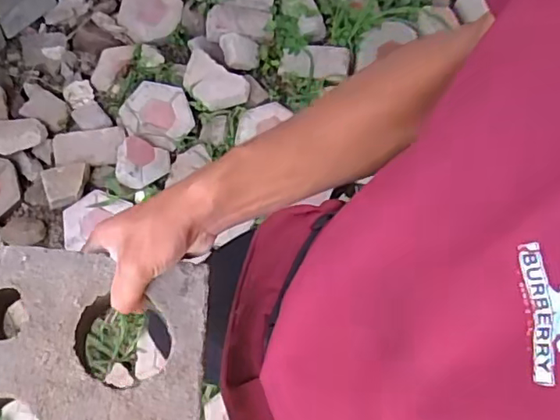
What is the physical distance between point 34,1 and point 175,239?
1576mm

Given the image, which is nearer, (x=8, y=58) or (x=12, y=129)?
(x=12, y=129)

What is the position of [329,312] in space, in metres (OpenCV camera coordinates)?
(0.027, 0.061, 0.336)

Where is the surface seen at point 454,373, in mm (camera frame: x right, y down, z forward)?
(70, 68, 244)

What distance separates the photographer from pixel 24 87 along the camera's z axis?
157.8 centimetres

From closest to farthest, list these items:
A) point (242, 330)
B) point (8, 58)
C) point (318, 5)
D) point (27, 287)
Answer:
point (27, 287) → point (242, 330) → point (8, 58) → point (318, 5)

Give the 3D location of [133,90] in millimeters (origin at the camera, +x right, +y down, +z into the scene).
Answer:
(-438, -358, 1616)

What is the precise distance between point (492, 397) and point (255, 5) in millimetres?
1731

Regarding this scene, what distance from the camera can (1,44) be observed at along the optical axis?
1599 mm

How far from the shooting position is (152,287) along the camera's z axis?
416 millimetres

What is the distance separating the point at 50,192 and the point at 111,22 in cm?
61.8

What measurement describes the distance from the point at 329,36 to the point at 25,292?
5.228ft

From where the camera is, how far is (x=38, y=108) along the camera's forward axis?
1.52 meters

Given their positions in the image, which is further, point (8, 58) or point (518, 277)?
point (8, 58)

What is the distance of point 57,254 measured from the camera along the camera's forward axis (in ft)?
1.33

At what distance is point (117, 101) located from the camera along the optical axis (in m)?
1.61

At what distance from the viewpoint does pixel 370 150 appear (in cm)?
44.0

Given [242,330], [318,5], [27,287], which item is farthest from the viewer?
[318,5]

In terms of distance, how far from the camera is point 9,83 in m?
1.60

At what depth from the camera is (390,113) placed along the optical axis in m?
0.43

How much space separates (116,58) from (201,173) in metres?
1.39

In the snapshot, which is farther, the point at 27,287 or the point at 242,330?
the point at 242,330

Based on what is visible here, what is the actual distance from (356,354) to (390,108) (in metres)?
0.20
